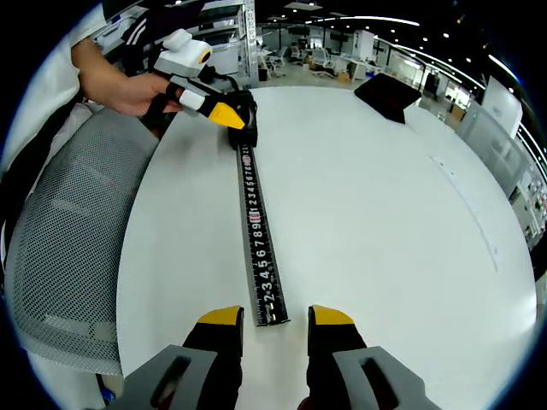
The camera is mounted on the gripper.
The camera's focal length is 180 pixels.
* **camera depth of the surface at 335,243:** 177 mm.
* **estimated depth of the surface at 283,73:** 3091 mm.
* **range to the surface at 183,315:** 134 mm.
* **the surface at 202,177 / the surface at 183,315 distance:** 178 mm.
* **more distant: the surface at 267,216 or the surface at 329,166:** The surface at 329,166.
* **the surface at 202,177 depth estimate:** 233 mm.
